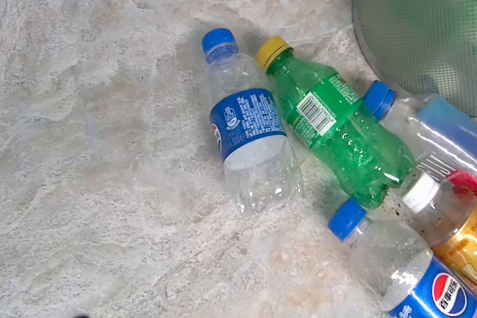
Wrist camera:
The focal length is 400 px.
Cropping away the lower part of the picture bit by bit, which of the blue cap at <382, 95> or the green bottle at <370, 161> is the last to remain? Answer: the blue cap
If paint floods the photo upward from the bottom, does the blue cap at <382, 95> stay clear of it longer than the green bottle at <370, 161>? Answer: yes
